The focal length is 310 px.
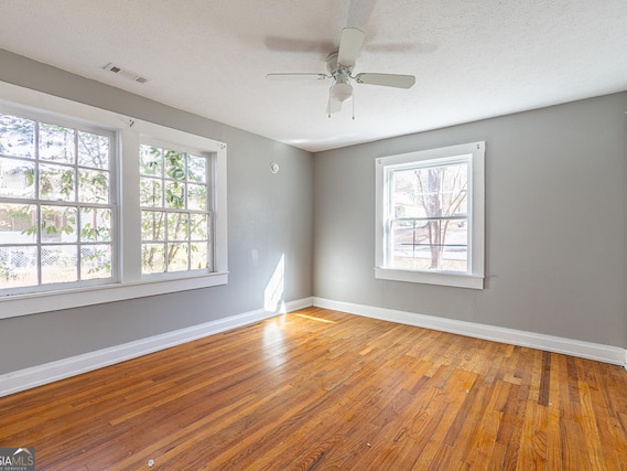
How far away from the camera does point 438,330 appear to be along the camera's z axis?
381cm

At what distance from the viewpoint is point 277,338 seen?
3.52 meters

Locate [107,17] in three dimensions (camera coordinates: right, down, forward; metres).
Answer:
(-1.28, -1.36, 1.92)

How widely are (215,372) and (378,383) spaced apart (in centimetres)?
140

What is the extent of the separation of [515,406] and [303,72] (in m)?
3.01

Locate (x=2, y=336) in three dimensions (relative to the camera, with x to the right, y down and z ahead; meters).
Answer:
(-2.30, 0.75, 2.30)

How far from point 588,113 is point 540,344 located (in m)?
2.36

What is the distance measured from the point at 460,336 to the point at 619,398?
1.47 m

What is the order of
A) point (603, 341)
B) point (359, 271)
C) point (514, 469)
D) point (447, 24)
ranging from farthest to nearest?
point (359, 271) > point (603, 341) > point (447, 24) > point (514, 469)

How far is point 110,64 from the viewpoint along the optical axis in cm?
247

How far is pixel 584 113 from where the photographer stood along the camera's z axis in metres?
2.96

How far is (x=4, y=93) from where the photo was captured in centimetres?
229

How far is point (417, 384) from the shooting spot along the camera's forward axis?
2461 millimetres

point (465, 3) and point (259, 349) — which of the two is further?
point (259, 349)

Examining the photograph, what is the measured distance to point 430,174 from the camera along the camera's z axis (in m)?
3.99

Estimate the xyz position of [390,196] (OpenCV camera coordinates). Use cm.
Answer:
(110, -55, 434)

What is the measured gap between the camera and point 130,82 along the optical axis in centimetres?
277

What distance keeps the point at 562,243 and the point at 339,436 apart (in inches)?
114

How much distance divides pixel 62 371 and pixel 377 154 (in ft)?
13.7

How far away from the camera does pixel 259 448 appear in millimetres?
1737

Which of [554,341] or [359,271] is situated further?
[359,271]

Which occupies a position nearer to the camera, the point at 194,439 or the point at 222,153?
the point at 194,439

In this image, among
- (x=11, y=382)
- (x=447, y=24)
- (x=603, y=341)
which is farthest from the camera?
(x=603, y=341)
